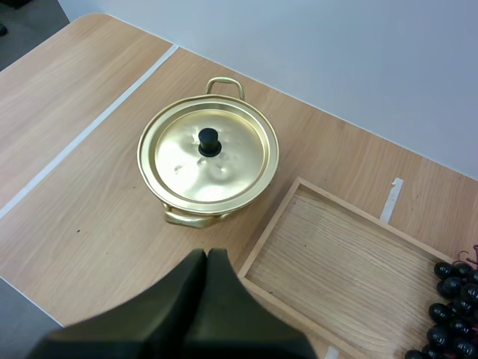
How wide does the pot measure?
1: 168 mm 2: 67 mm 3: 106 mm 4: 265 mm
1
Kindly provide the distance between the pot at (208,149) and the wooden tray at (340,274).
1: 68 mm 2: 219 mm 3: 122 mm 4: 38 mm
2
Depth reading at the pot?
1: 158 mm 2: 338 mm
2
